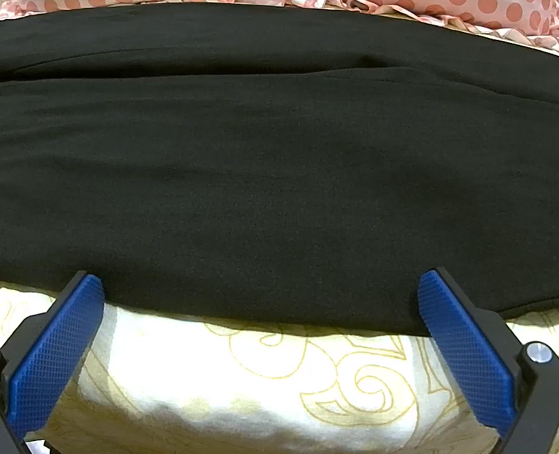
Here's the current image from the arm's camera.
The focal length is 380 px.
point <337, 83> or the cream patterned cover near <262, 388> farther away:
Point <337, 83>.
